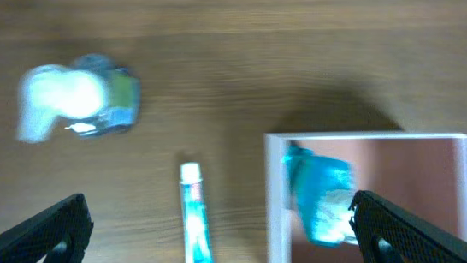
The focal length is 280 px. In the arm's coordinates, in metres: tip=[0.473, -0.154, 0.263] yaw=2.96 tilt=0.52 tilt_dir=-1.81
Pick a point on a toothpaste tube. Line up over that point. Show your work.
Toothpaste tube: at (196, 229)
Where the gripper would land: (216, 148)
Error right in the picture ≈ -0.025 m
Error up in the picture ≈ -0.099 m
Picture right, in the arm's axes = (cos(yaw), sin(yaw)) = (cos(2.96), sin(2.96)) = (-0.984, 0.181)
Picture up, in the arm's axes = (-sin(yaw), cos(yaw)) = (-0.181, -0.984)
Move = error right · picture right + error up · picture up = -0.025 · (-0.984, 0.181) + (-0.099) · (-0.181, -0.984) = (0.043, 0.093) m
Goal = tip + move = (0.473, -0.154) + (0.043, 0.093) = (0.516, -0.061) m
Distance to move = √(0.043² + 0.093²) = 0.102 m
Already lined up (within 0.02 m)? 0.102 ≥ 0.02, so no
